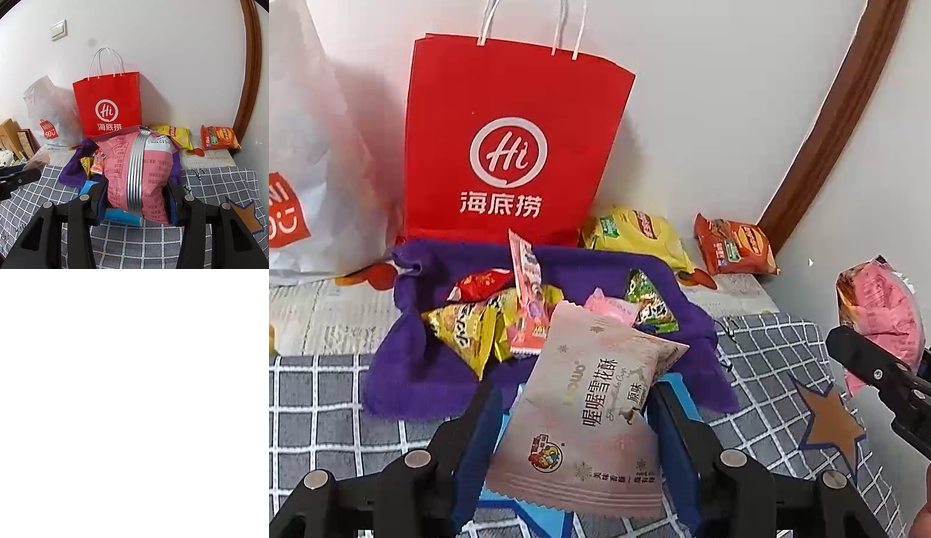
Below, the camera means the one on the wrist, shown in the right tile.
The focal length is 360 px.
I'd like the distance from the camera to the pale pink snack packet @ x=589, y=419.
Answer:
104 mm
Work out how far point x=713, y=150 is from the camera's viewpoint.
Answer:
575 mm
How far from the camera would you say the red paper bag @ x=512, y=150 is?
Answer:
365 mm
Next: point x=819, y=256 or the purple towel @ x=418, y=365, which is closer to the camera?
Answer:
The purple towel @ x=418, y=365
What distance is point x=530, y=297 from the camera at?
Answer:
311 mm
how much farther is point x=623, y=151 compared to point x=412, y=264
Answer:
179 mm
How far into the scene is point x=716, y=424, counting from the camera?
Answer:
359 mm
